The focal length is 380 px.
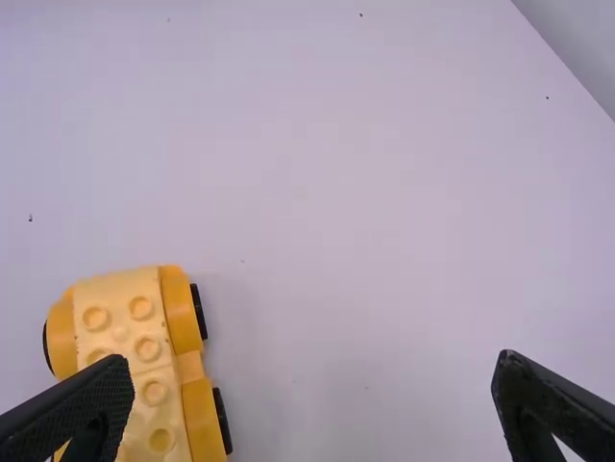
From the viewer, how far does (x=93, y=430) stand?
0.082m

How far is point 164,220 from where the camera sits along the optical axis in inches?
8.02

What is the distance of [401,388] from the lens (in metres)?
0.190

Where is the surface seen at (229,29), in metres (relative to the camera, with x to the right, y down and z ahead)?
(-0.059, -0.154, 0.279)

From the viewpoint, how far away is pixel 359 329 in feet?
0.651

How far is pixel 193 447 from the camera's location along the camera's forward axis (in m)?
0.133

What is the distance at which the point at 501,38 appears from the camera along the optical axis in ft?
1.143

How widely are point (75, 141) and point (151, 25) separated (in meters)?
0.111

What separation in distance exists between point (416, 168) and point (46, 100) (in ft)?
0.767

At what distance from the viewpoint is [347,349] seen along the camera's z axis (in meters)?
0.193

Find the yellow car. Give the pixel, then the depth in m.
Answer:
(148, 319), 0.144 m

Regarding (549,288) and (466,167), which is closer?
(549,288)

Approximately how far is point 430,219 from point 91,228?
195 mm

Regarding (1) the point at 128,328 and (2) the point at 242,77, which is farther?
(2) the point at 242,77

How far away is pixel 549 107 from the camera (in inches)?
12.47

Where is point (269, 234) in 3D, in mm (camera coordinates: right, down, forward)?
(-22, -1, 212)

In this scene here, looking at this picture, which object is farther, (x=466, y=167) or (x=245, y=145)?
(x=466, y=167)

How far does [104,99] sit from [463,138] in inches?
9.66
